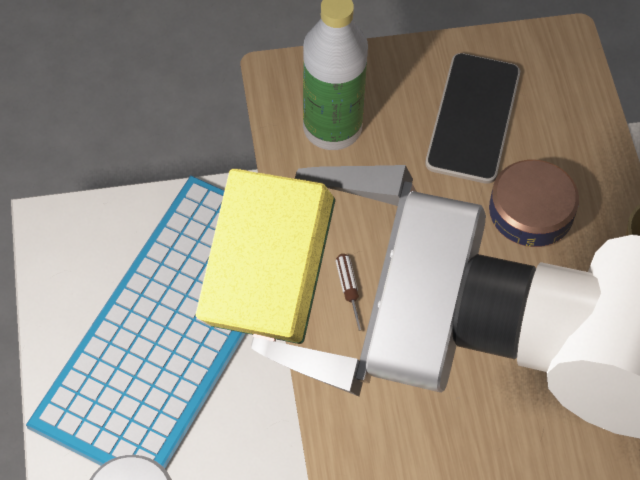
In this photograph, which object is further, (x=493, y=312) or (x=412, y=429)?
(x=412, y=429)

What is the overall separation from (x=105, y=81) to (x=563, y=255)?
1178 mm

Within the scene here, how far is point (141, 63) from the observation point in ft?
7.802

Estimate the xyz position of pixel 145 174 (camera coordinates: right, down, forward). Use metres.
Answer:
(-0.281, -0.105, 2.267)

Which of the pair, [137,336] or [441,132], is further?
[441,132]

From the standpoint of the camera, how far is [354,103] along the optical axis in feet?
4.535

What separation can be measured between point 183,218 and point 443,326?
0.529 metres

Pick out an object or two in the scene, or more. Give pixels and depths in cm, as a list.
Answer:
- bottle (334, 77): 133.4 cm
- sponge (266, 255): 93.5 cm

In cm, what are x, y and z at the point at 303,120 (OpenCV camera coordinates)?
(-1.7, -12.2, 143.8)

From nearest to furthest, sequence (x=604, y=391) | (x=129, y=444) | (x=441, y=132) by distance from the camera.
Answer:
(x=604, y=391) → (x=129, y=444) → (x=441, y=132)

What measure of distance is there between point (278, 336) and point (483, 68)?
2.085ft

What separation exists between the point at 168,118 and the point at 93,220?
943 millimetres

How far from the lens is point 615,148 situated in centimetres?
144.7

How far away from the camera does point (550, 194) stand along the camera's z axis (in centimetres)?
137.7

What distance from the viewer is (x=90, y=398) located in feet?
4.209

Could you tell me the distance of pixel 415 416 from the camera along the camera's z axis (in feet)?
4.250

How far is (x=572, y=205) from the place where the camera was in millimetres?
1371

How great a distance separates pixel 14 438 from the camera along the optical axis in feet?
6.685
